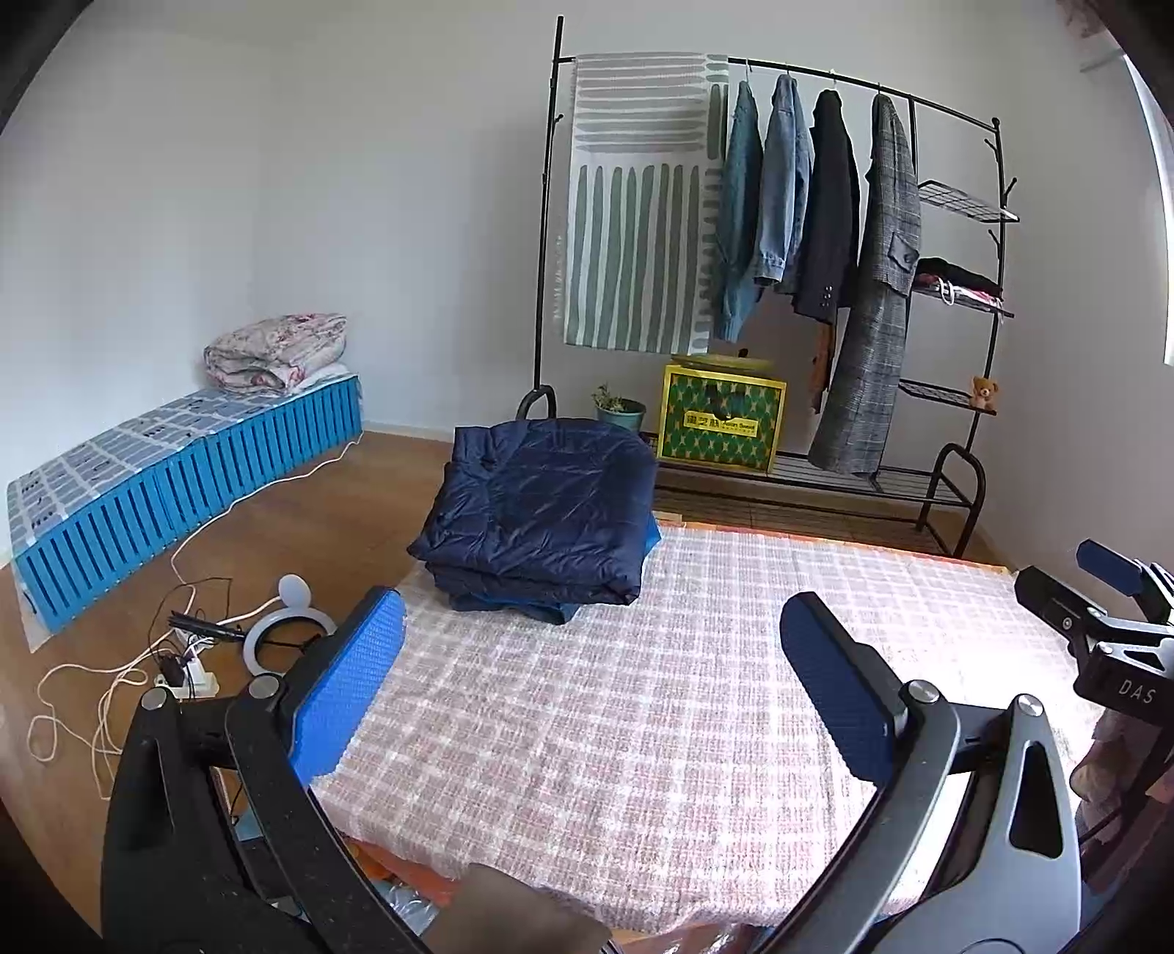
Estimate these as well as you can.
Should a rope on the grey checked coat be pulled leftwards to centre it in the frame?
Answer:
Yes
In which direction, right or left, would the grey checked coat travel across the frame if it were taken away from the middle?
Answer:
Right
